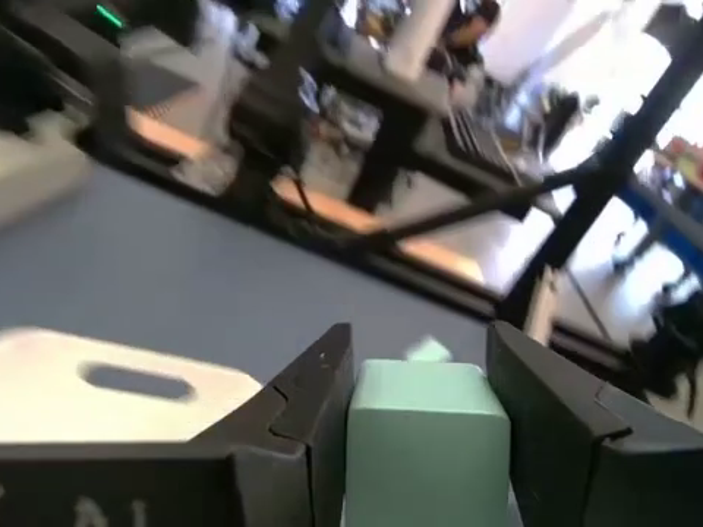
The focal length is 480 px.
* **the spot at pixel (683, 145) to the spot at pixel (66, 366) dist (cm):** 481.0
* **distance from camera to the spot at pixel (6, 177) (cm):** 37.1
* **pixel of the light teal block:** (425, 425)
